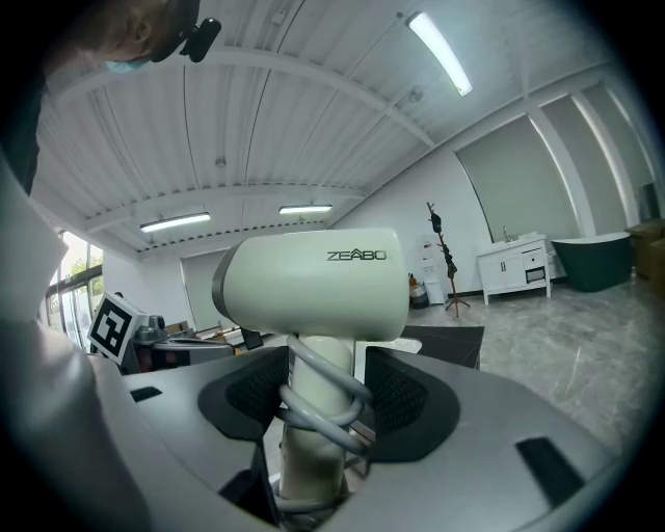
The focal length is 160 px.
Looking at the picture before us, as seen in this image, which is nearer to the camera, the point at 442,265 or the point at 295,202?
the point at 442,265

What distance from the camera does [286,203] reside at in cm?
311.3

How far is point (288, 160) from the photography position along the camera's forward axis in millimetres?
1930

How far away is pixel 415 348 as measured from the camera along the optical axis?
0.47 meters

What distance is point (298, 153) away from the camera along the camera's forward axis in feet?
6.06

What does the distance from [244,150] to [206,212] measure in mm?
1127

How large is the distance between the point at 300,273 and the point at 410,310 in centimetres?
309.3

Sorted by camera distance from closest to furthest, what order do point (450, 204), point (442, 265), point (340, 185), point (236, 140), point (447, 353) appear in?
1. point (447, 353)
2. point (236, 140)
3. point (450, 204)
4. point (442, 265)
5. point (340, 185)

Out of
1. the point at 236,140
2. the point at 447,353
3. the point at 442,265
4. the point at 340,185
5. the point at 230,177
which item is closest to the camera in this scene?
the point at 447,353

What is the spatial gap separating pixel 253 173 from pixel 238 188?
1.158 feet

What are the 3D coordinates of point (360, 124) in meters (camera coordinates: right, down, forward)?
(0.381, -1.851, 1.555)

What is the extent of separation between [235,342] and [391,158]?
480.8 centimetres

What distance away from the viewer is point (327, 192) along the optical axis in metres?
2.92

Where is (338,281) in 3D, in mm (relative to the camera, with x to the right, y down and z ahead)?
(4, 6, 78)

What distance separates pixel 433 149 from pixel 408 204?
3.713 feet

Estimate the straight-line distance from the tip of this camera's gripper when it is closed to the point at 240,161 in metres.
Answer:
2.40

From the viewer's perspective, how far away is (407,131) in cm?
176.9

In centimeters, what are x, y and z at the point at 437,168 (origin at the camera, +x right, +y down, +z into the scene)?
(192.1, -179.4, 218.6)

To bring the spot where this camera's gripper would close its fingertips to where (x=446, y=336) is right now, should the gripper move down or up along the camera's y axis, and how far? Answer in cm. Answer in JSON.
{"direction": "down", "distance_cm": 18.2}

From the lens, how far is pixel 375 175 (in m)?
2.93

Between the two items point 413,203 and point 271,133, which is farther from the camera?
point 413,203

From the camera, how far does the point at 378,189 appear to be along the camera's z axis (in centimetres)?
330.4

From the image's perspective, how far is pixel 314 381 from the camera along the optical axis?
0.258ft

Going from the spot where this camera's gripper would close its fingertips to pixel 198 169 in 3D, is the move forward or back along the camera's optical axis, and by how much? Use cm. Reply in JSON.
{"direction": "forward", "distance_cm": 132.8}

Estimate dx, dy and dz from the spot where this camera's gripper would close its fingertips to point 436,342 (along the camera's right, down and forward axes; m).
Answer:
(0.373, 0.198, 0.342)

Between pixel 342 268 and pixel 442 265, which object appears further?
pixel 442 265

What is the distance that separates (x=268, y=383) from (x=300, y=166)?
2.68 meters
